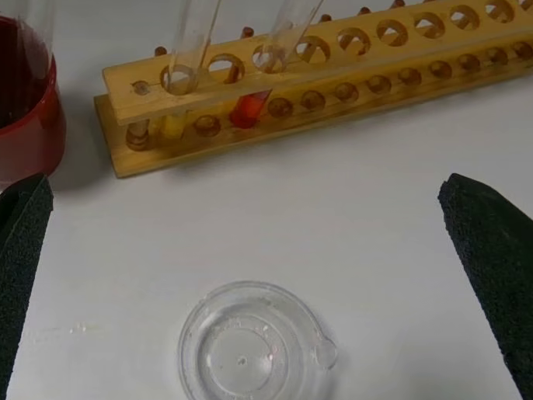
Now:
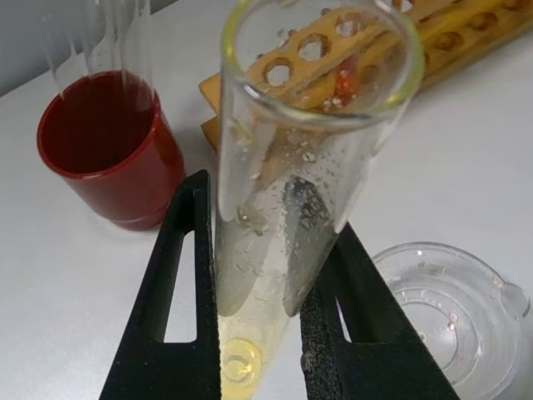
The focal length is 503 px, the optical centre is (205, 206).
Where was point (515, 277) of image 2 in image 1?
[333, 325]
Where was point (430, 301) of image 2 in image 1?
[259, 331]
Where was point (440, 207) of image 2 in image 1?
[293, 247]
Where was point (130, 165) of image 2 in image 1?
[5, 136]
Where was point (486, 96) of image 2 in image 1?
[360, 154]
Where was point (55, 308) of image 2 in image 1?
out of view
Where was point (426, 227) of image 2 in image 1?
[275, 262]
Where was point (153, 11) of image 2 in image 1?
out of view
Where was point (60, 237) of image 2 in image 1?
out of view
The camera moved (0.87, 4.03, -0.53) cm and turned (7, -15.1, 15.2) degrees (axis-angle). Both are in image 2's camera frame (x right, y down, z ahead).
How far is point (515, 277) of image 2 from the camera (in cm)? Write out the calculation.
In image 1: (333, 325)
Lens distortion: small
With the camera's turn undone = (333, 325) rotated by (-7, 15.1, -15.2) degrees = (536, 347)
Shift in y = 347 − 277 = 70 px
Pixels from centre = 347 − 206 = 141 px
Depth = (focal length × move down − pixels from centre × move ahead) ÷ shift = (503 × 4.03 − 141 × (-0.53)) ÷ 70 = (2027.09 − (-74.73)) ÷ 70 = 2101.82 ÷ 70 = 30.0 cm
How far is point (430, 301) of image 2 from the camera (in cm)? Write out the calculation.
In image 1: (259, 331)
Lens distortion: small
With the camera's turn undone = (259, 331) rotated by (-7, 15.1, -15.2) degrees = (449, 371)
Shift in y = 371 − 301 = 70 px
Pixels from centre = 371 − 206 = 165 px
Depth = (focal length × move down − pixels from centre × move ahead) ÷ shift = (503 × 4.03 − 165 × (-0.53)) ÷ 70 = (2027.09 − (-87.45)) ÷ 70 = 2114.54 ÷ 70 = 30.2 cm
